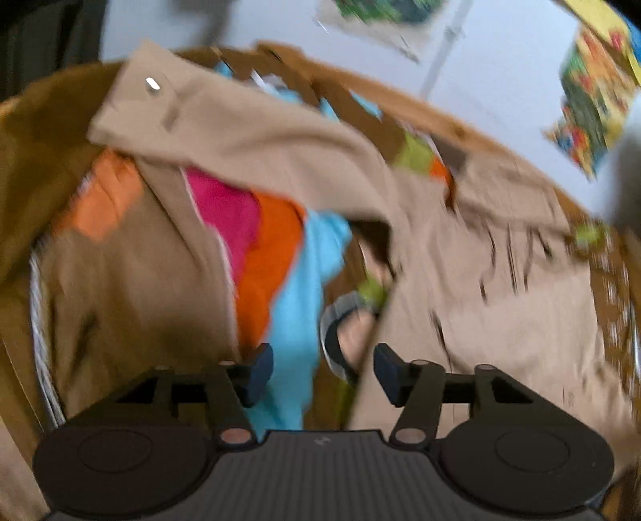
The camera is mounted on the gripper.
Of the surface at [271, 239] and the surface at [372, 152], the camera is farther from the surface at [372, 152].
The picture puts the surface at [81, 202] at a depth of 18 cm.
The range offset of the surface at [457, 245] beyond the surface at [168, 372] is 37 cm.
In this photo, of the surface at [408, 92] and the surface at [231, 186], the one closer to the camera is the surface at [231, 186].
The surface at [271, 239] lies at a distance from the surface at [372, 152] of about 25 cm.
